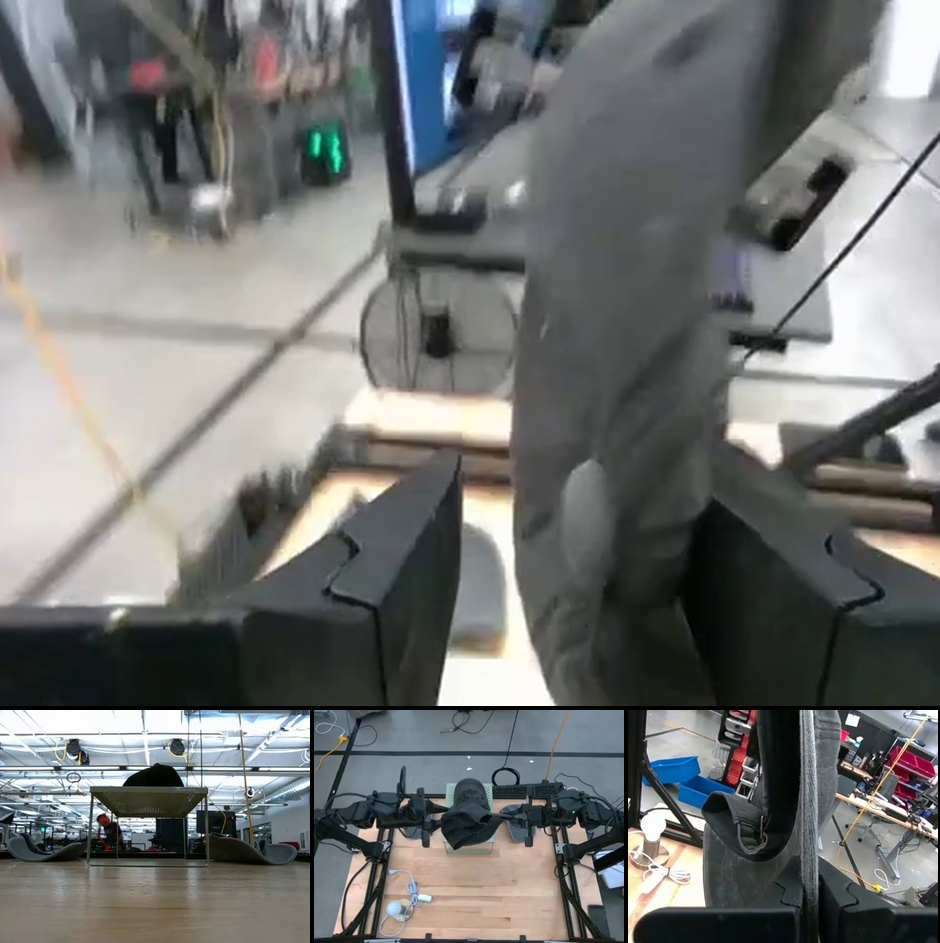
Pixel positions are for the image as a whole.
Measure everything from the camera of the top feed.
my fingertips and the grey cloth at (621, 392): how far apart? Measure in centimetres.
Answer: 3.3
